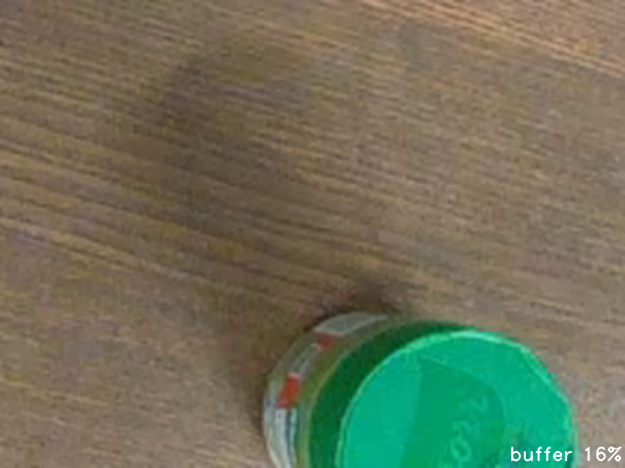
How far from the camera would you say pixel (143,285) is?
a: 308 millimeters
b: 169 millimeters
a: 308 millimeters
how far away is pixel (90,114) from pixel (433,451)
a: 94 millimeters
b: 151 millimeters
b: 151 millimeters
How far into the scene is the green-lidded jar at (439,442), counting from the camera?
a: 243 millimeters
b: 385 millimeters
a: 243 millimeters
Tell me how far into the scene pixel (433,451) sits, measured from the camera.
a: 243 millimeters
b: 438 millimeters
a: 243 millimeters
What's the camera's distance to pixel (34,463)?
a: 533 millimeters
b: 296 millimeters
b: 296 millimeters
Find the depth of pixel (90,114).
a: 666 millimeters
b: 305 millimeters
b: 305 millimeters
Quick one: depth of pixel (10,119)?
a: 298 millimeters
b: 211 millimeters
a: 298 millimeters
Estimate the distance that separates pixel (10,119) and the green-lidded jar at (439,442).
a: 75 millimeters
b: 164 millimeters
b: 164 millimeters
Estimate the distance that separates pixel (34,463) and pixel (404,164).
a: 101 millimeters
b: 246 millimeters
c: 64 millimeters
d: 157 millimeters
d: 157 millimeters
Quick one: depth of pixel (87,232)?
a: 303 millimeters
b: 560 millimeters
a: 303 millimeters
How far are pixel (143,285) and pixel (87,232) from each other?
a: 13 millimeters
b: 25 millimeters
b: 25 millimeters
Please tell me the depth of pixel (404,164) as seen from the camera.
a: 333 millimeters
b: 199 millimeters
a: 333 millimeters
